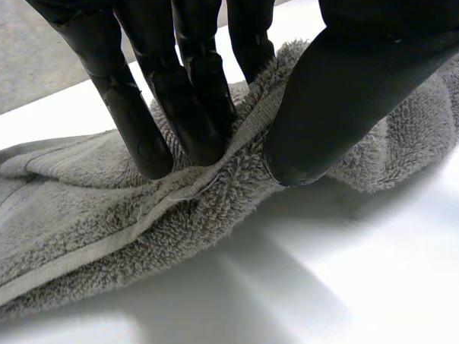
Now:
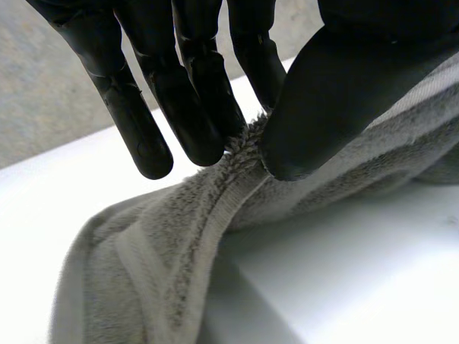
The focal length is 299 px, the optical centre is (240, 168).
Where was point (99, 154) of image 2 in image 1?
[16, 131]
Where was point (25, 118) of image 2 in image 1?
out of view
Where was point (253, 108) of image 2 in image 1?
hidden
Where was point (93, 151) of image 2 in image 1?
[10, 128]
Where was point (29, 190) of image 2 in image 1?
out of view
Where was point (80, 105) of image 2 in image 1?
out of view
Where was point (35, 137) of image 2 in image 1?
out of view
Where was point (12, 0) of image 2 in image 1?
out of view
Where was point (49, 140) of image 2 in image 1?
out of view
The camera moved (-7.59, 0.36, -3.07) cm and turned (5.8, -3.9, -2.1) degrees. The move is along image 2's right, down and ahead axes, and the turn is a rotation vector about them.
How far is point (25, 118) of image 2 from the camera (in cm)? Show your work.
Same point in image 1: out of view, so can't triangulate
Estimated depth ≈ 61.1 cm
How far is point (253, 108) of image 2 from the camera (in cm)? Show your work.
Same point in image 1: hidden, so can't triangulate
Estimated depth ≈ 57.9 cm
